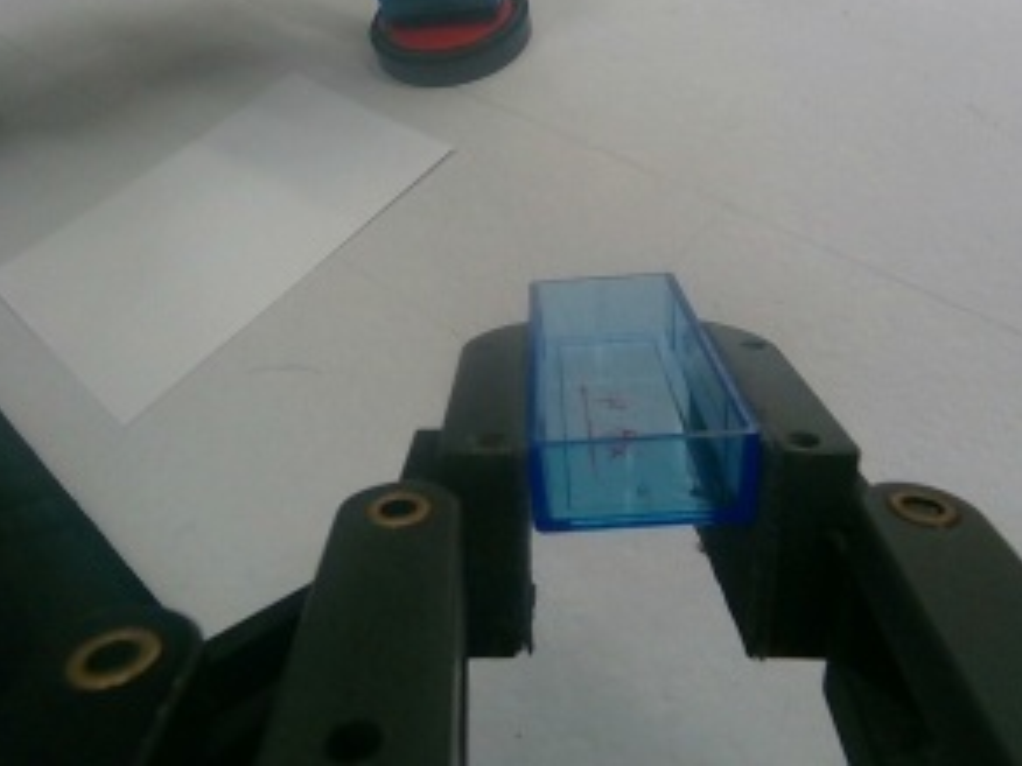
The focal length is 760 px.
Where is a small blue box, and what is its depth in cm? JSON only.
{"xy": [610, 452], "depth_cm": 7.9}
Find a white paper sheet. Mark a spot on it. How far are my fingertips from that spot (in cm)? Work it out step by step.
Where the fingertips would meet: pixel (604, 389), depth ≈ 11.2 cm
White paper sheet: pixel (155, 274), depth ≈ 26.9 cm
Ahead = object depth − fingertip depth = 26.9 − 11.2 = 15.7 cm
Right of the fingertips ≈ -14.7 cm
Down from the fingertips ≈ -3.2 cm
Straight-line distance = √(ahead² + right² + down²) = √(15.7² + (-14.7)² + (-3.2)²) = 21.7 cm
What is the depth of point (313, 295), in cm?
25.2
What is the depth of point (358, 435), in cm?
21.7
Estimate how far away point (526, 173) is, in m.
0.274
